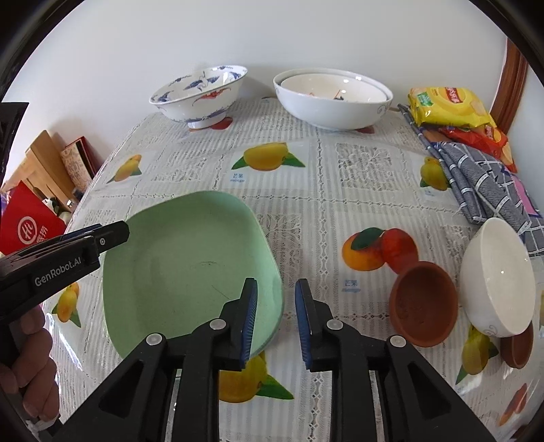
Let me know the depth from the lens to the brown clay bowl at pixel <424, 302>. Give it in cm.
14.3
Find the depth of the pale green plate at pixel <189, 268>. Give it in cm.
15.9
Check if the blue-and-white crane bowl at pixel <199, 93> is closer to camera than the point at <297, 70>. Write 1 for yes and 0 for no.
1
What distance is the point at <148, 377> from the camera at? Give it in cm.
4.4
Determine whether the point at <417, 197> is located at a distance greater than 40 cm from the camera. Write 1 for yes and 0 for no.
0
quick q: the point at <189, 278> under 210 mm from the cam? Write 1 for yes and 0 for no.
1
